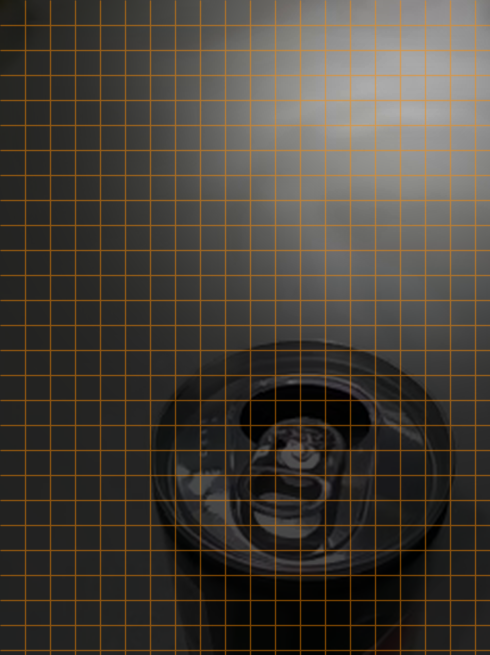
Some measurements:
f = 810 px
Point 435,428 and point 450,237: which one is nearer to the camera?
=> point 435,428
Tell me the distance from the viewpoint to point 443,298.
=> 0.325 meters
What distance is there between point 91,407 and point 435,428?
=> 0.172 meters
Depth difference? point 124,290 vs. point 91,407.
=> 0.049 meters
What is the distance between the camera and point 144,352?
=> 0.309 meters
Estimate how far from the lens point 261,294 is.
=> 0.332 meters
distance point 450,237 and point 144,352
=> 0.145 meters
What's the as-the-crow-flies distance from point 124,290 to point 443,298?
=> 0.130 meters
